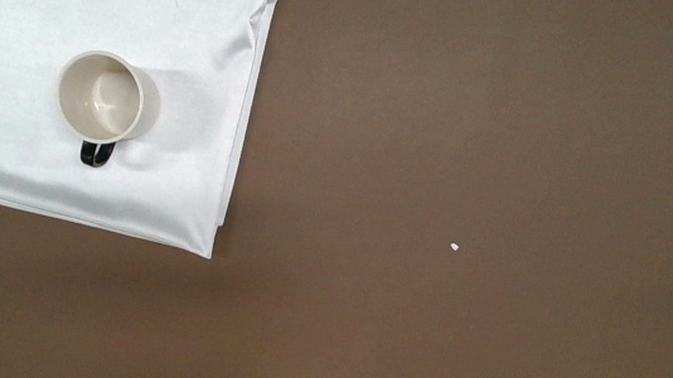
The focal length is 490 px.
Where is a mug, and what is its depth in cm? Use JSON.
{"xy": [107, 95], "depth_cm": 59.2}
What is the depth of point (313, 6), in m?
0.57
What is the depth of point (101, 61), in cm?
54.2
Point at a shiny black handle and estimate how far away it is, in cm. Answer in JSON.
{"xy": [96, 154], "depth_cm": 56.0}
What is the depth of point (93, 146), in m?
0.55
